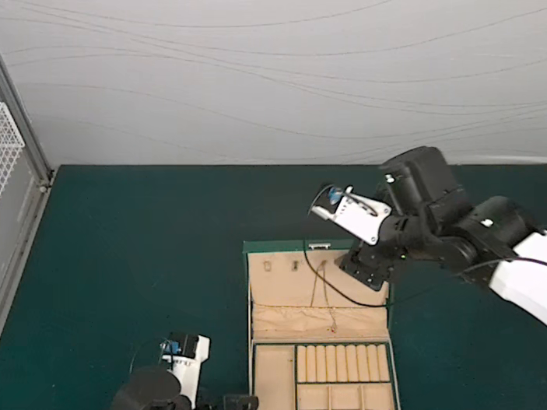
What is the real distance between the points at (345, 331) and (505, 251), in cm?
44.1
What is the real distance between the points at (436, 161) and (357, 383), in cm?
41.6
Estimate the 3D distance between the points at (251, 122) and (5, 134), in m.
0.521
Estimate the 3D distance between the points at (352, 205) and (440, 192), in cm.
11.8
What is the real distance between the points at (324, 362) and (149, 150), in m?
0.618
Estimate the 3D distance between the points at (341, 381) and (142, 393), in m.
0.361
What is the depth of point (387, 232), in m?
0.672
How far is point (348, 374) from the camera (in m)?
0.881
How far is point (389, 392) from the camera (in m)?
0.868
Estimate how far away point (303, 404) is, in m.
0.862
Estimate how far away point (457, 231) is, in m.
0.550
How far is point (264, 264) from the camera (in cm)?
87.2
